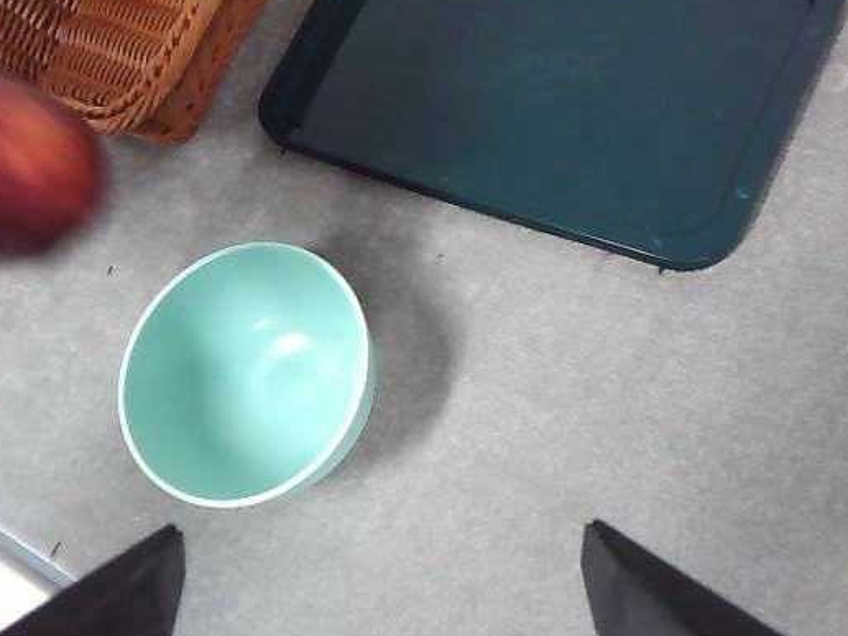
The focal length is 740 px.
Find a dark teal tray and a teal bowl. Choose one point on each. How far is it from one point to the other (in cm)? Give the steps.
Dark teal tray: pixel (608, 112), depth ≈ 36.1 cm
Teal bowl: pixel (247, 380), depth ≈ 37.3 cm
Offset across the image ≈ 22.1 cm
Depth offset = 37.3 − 36.1 = 1.2 cm
Straight-line distance = √(offset across the image² + depth offset²) = √(22.1² + 1.2²) = 22.1 cm
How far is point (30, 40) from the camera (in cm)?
48.3
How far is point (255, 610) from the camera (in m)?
0.346
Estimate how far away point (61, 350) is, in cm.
42.7
